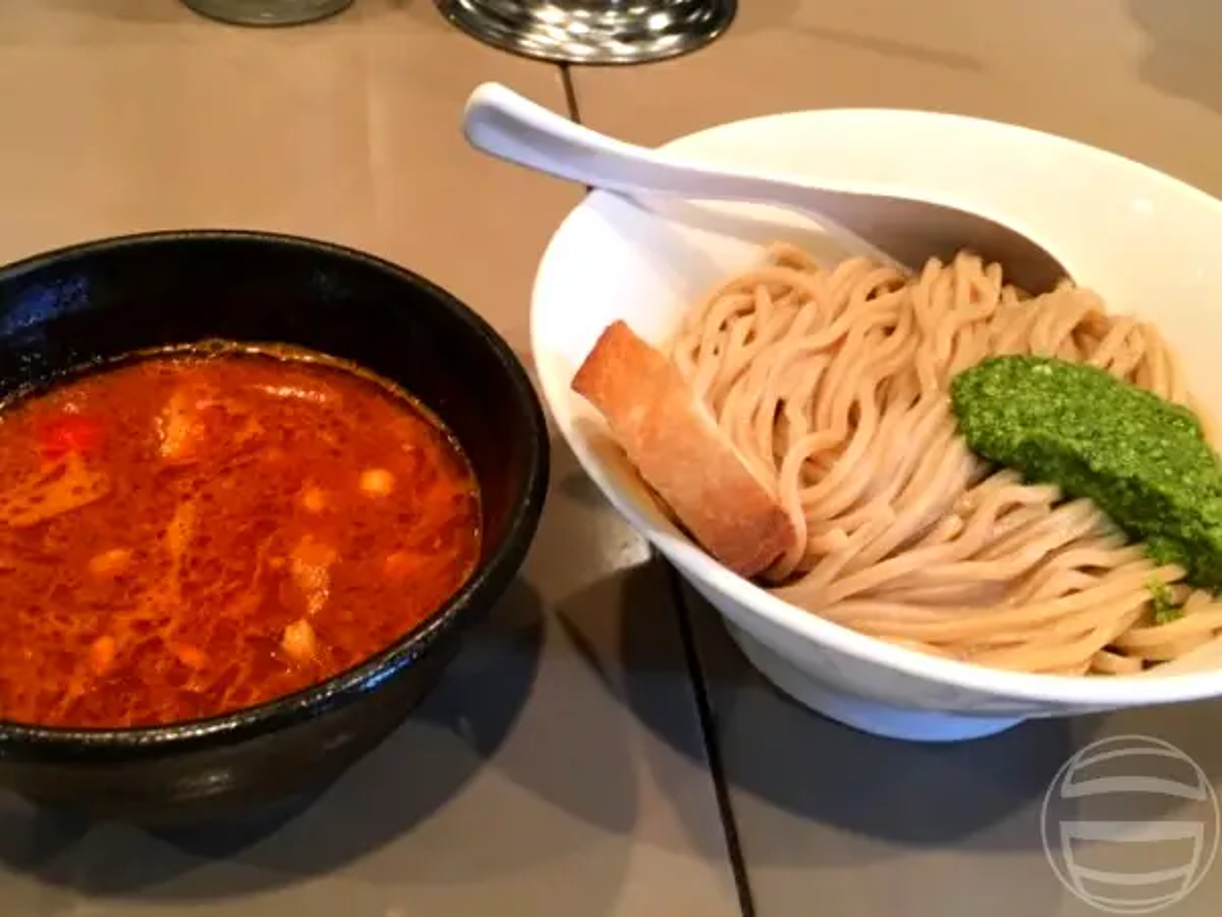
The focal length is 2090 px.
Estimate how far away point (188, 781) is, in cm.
43.4
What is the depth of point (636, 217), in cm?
56.2
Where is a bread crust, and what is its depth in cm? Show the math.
Pixel: (683, 451)
Opposite edges: (597, 343), (770, 563)
Size in pixels = sqrt((770 - 597)^2 + (563 - 343)^2) = 280 px
Physical size ≈ 6.3 cm
Distance from the camera = focal length * physical size / size in pixels = 2090 * 6.3 / 280 = 47.0 cm
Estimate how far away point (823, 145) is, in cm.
59.8
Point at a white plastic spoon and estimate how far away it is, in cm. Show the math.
Pixel: (707, 182)
Opposite edges: (467, 121), (1066, 272)
Size in pixels = sqrt((1066 - 467)^2 + (272 - 121)^2) = 618 px
Physical size ≈ 16.6 cm
Distance from the camera = focal length * physical size / size in pixels = 2090 * 16.6 / 618 = 56.1 cm
